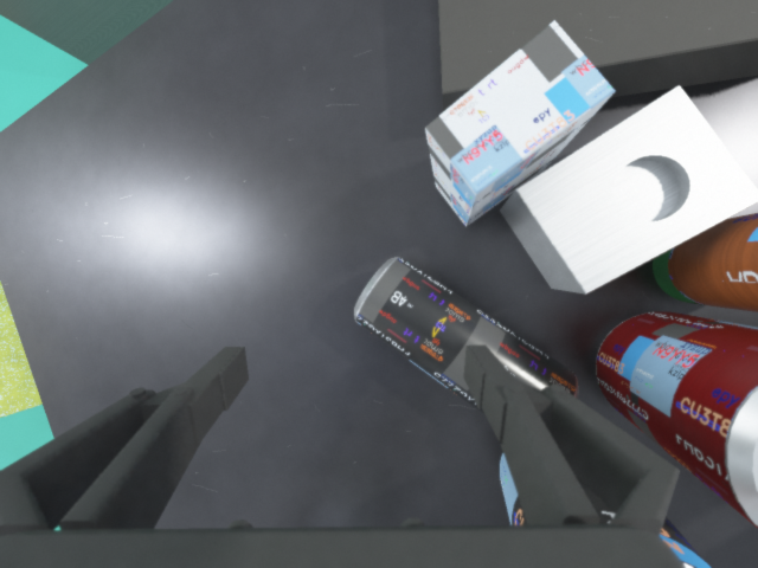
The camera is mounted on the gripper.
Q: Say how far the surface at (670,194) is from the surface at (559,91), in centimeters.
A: 9
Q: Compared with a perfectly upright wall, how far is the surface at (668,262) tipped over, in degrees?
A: 1
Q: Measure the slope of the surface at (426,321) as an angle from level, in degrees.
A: 12
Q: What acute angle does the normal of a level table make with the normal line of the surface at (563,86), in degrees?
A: 0
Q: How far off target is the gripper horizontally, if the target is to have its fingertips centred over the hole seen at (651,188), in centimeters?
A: 16
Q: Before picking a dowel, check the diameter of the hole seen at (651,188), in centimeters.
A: 3
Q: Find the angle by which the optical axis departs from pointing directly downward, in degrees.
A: 13
